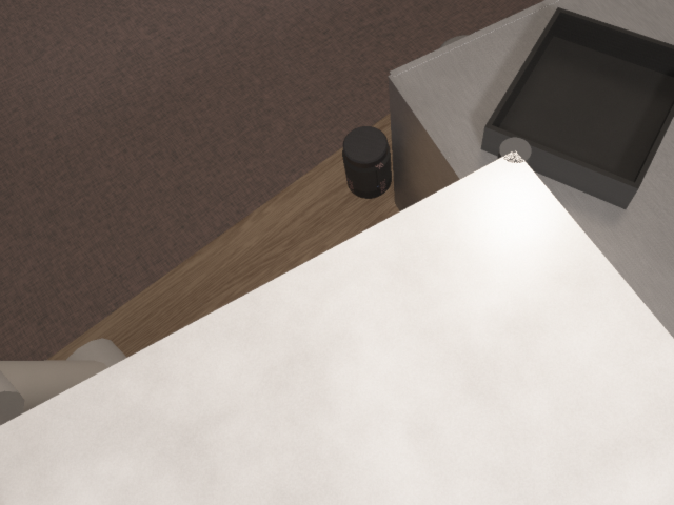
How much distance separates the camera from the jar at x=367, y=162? 82.2 centimetres
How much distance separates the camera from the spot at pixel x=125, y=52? 215.1 centimetres
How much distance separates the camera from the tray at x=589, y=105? 61.4 centimetres
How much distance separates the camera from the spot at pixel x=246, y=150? 192.2 centimetres
